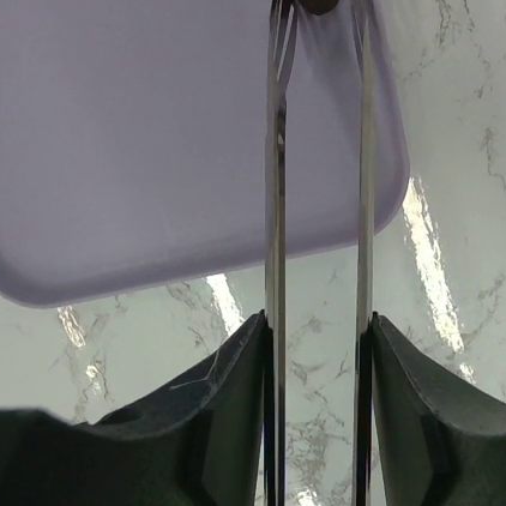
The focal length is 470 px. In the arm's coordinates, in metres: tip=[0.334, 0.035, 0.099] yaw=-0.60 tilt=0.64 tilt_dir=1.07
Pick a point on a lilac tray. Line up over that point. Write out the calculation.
Lilac tray: at (103, 91)
Where the gripper would land: (333, 261)
Offset right in the picture: about -0.107 m
Offset up in the picture: about 0.082 m
Picture right, in the arm's axes = (cos(yaw), sin(yaw)) = (cos(-0.60), sin(-0.60)) = (0.825, -0.565)
Picture up, in the arm's axes = (-sin(yaw), cos(yaw)) = (0.565, 0.825)
Move = offset right * picture right + offset up * picture up = -0.107 * (0.825, -0.565) + 0.082 * (0.565, 0.825) = (-0.042, 0.128) m
Goal = tip + move = (0.334, 0.035) + (-0.042, 0.128) = (0.292, 0.163) m
Length of the move = sqrt((-0.042)^2 + 0.128^2) = 0.135 m
Already lined up (within 0.02 m)? 0.135 >= 0.02, so no
